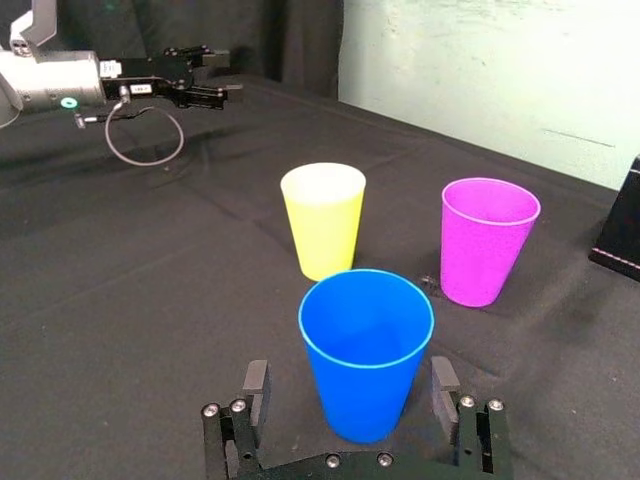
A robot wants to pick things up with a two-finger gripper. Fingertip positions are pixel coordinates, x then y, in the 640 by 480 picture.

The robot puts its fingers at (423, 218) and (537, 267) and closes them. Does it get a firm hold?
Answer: Yes

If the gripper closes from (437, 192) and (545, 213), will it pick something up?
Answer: No

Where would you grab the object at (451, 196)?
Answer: [[423, 221], [545, 247]]

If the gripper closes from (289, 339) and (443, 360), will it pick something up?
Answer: Yes

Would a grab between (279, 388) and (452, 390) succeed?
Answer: Yes

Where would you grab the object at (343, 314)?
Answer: [[283, 345], [447, 357]]

